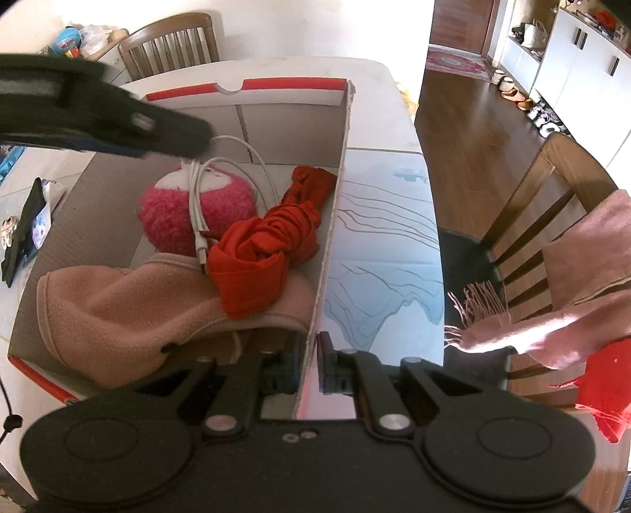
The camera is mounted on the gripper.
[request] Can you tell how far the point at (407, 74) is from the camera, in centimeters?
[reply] roughly 101.1 centimeters
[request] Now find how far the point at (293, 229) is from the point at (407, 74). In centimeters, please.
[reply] roughly 123.8 centimeters
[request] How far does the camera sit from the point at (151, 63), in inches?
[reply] roughly 35.9 inches
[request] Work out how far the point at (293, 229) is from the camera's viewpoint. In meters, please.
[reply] roughly 0.188 meters
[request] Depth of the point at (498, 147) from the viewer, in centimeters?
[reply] roughly 131.5 centimeters
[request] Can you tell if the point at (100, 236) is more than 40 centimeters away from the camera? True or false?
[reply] false
